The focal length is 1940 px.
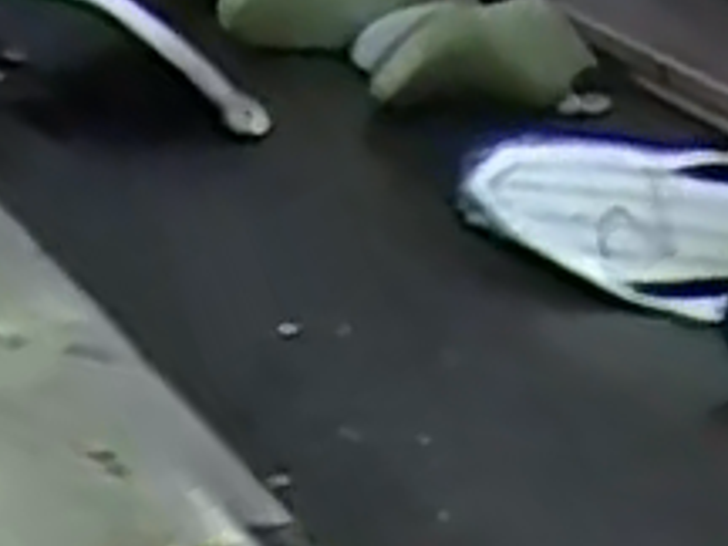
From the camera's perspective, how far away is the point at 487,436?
3.400ft

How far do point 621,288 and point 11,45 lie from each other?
1.485 feet

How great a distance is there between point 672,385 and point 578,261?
12.5 centimetres

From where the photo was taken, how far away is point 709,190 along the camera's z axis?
1.24 meters

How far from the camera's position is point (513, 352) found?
116.2 cm

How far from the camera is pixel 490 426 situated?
1046 mm

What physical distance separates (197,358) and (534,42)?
0.62 metres

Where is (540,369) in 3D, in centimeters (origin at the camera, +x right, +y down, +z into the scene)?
(10.1, 5.6, 114.8)

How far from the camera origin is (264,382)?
1.05m

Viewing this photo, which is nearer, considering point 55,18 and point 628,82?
point 55,18

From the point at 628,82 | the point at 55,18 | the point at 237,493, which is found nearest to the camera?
the point at 237,493

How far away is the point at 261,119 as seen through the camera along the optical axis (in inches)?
57.13

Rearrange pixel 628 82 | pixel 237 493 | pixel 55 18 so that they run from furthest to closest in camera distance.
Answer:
1. pixel 628 82
2. pixel 55 18
3. pixel 237 493

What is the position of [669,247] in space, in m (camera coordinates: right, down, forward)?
(0.189, -0.016, 1.251)

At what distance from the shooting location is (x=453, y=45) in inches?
60.27

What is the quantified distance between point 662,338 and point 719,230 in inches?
3.25

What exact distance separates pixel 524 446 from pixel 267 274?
0.22 meters

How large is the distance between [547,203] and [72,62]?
1.189ft

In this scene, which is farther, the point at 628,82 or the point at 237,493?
the point at 628,82

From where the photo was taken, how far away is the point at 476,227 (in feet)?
4.09

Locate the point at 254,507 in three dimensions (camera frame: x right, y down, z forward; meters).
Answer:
(-0.047, 0.101, 0.835)

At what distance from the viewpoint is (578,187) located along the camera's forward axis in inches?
48.79
